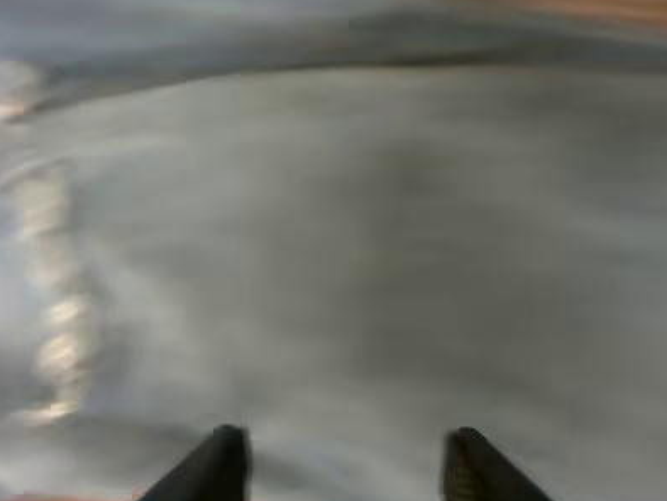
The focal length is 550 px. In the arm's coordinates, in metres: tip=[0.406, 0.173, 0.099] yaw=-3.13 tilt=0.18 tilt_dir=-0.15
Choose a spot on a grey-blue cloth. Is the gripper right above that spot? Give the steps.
Grey-blue cloth: pixel (400, 241)
Where the gripper would land: (398, 239)
Offset right in the image: about 0.000 m
Offset up in the image: about -0.001 m
Image right, in the arm's axes = (cos(yaw), sin(yaw)) = (cos(-3.13), sin(-3.13)) = (-1.000, -0.012)
Image up, in the arm's axes = (-sin(yaw), cos(yaw)) = (0.012, -1.000)
Move = offset right * image right + offset up * image up = 0.000 * (-1.000, -0.012) + (-0.001) * (0.012, -1.000) = (0.000, 0.001) m
Goal = tip + move = (0.406, 0.173) + (0.000, 0.001) = (0.406, 0.174) m
Distance to move = sqrt(0.000^2 + 0.001^2) = 0.001 m
Lined up (within 0.02 m)? 0.001 < 0.02, so yes
